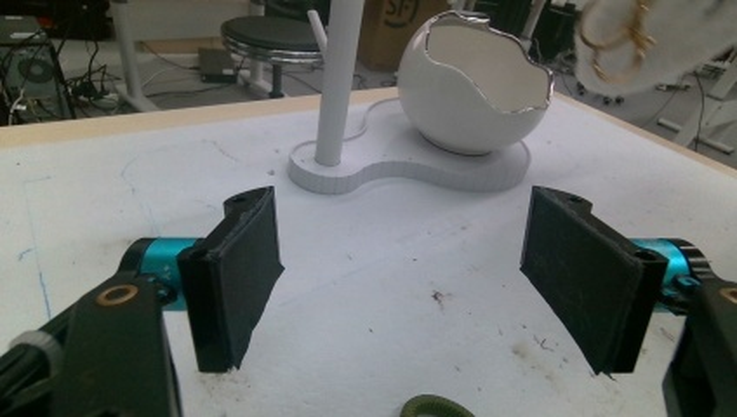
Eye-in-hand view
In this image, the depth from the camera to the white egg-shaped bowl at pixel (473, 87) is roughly 28.4 centimeters.
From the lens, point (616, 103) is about 315.4 centimeters away.
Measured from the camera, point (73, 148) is 27.1 centimeters away.
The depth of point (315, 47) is 103.4 centimeters.
